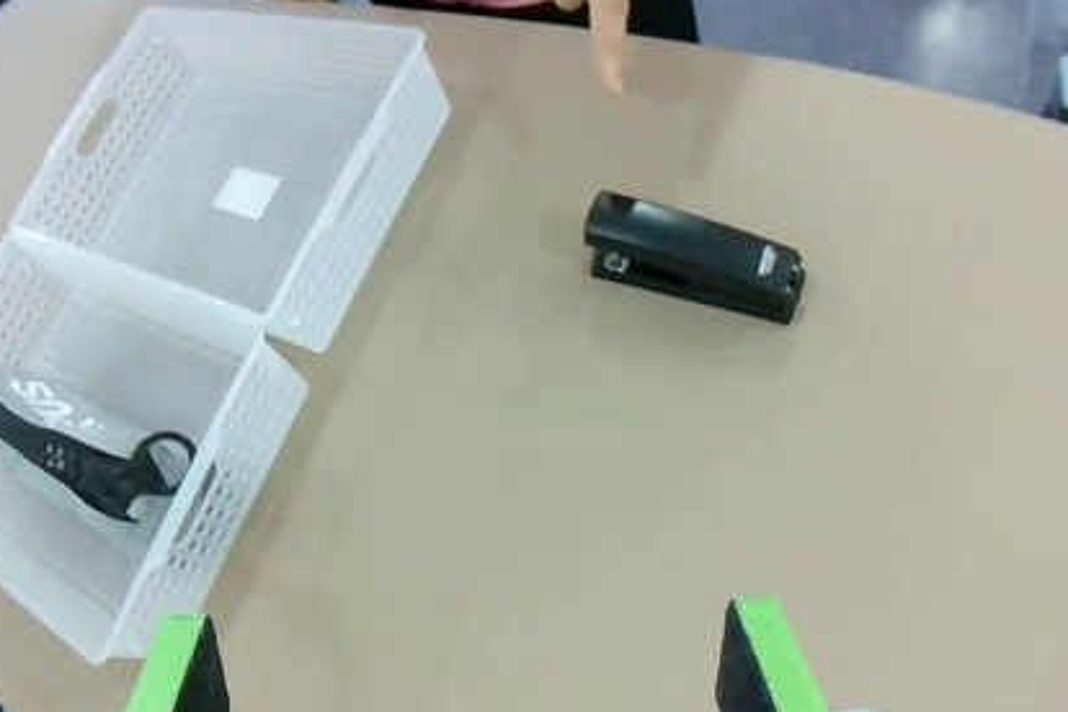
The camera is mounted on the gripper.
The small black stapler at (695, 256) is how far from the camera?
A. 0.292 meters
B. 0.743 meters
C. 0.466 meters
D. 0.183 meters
C.
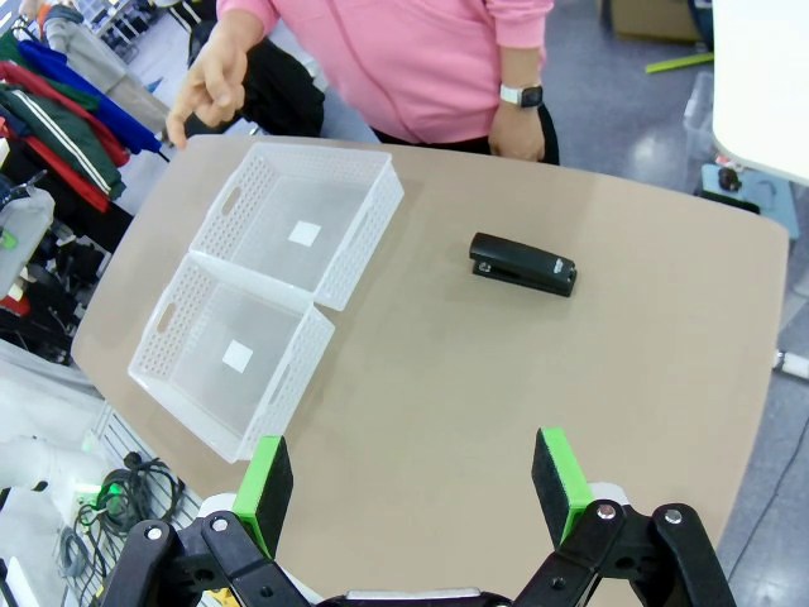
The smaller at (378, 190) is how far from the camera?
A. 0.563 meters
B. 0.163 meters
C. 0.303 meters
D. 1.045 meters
A.
